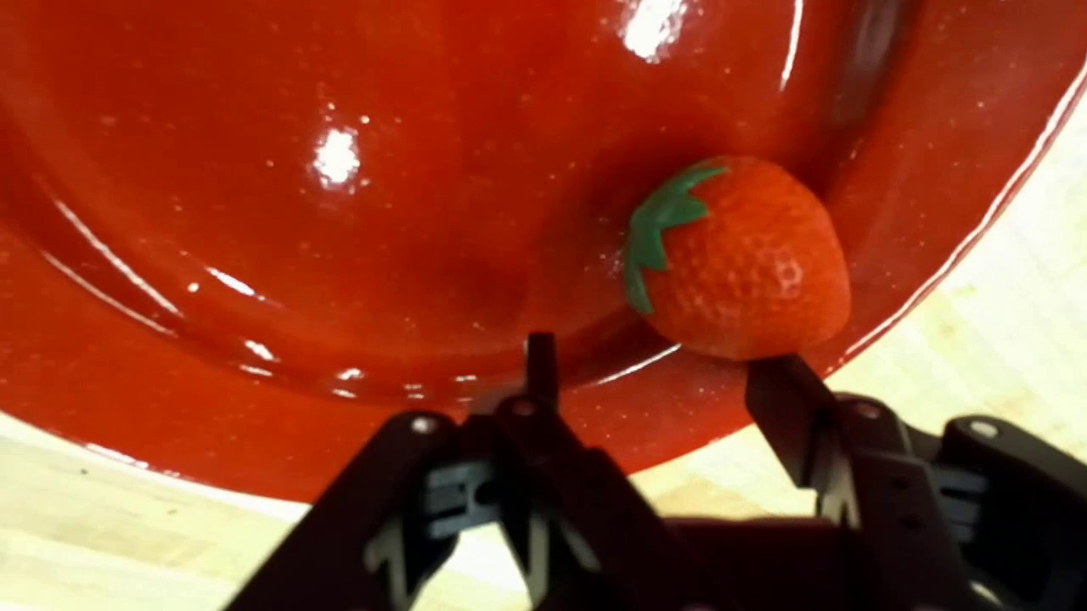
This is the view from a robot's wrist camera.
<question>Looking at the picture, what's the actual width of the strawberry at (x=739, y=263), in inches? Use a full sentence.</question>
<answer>The real-world width of the strawberry at (x=739, y=263) is close to 1.8 in.</answer>
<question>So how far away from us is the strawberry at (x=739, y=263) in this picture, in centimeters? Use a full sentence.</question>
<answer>The distance from the camera to the strawberry at (x=739, y=263) is 12.5 cm.</answer>
